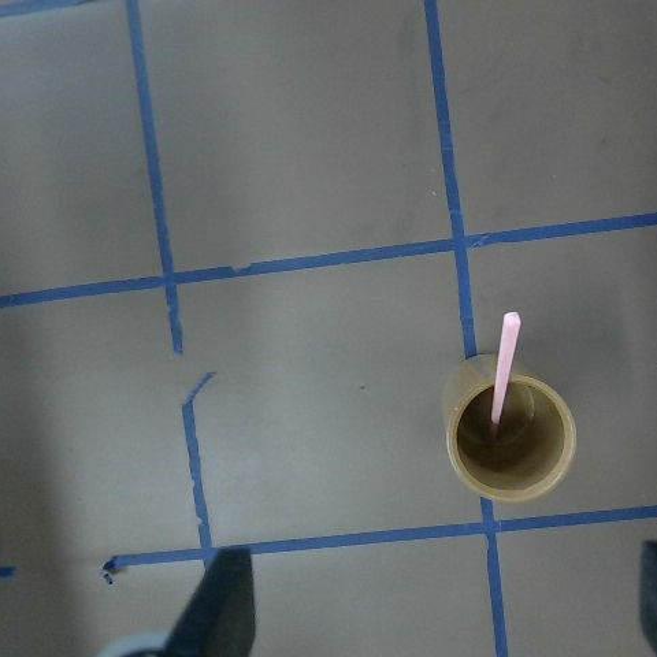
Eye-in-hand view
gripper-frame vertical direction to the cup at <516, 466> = down
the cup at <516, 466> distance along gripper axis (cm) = 29.3
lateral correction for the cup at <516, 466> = right
